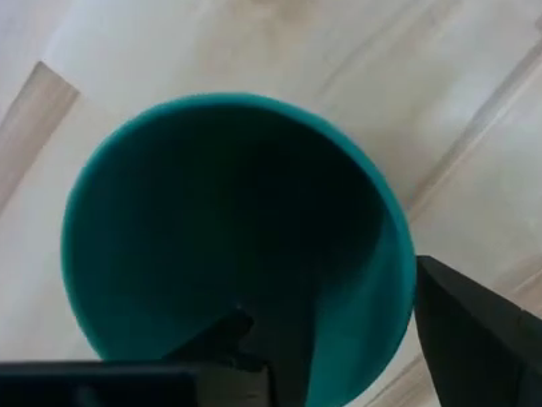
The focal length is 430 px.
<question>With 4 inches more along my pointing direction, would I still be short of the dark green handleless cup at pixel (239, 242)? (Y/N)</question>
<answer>N.</answer>
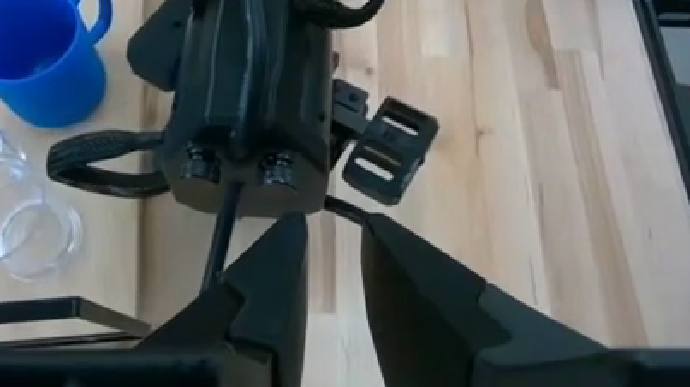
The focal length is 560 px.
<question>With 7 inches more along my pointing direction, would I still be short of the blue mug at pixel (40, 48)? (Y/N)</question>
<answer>Y.</answer>
